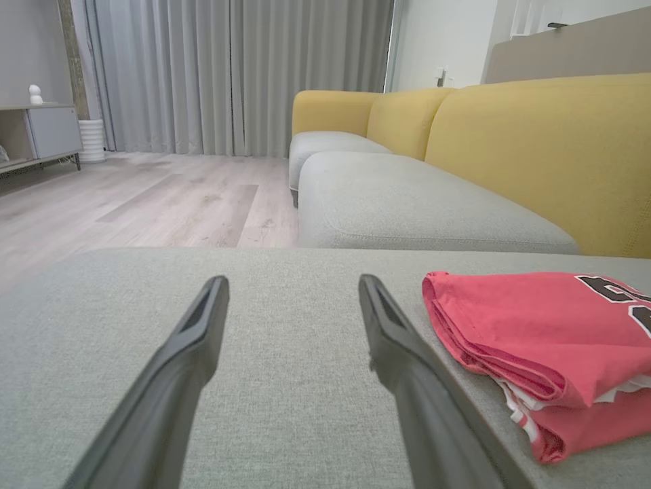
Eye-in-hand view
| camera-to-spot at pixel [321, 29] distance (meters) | 3.20 |
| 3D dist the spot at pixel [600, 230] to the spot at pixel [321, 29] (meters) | 3.24 |
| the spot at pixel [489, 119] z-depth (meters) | 1.17 |
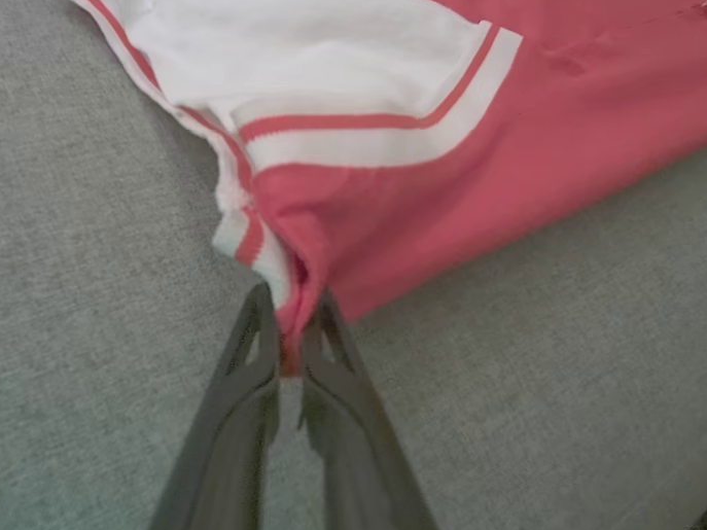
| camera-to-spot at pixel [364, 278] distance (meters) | 0.12 |
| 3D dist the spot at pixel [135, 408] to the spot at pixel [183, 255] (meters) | 0.04 |
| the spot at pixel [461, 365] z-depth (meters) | 0.15 |
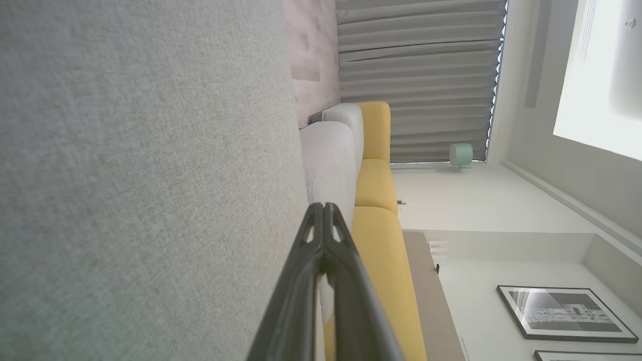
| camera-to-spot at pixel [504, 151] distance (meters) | 3.31 |
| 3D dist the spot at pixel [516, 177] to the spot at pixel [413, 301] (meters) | 2.67 |
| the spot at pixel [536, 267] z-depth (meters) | 1.80 |
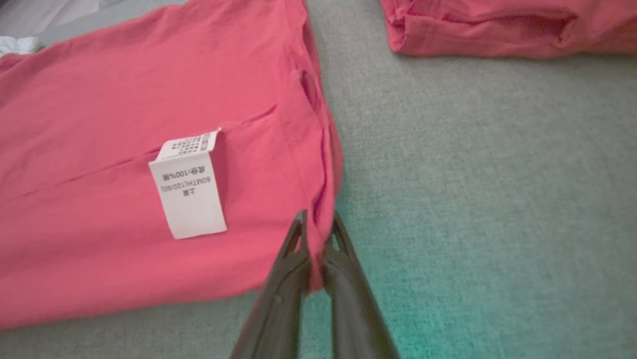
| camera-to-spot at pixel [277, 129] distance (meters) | 0.14 |
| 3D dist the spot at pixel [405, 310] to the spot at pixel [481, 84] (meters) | 0.13 |
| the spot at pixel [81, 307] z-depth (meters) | 0.11 |
